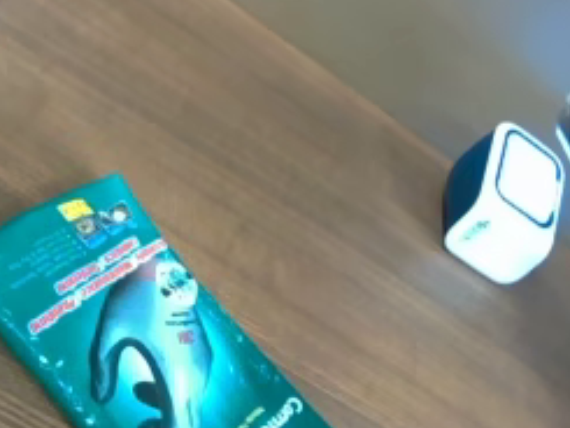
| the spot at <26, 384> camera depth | 37.6cm |
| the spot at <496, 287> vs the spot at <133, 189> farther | the spot at <496, 287> |
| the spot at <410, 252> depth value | 67.4cm |
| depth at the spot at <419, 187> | 75.1cm |
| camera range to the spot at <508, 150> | 71.9cm |
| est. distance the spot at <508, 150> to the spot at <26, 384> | 50.1cm |
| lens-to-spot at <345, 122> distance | 74.0cm |
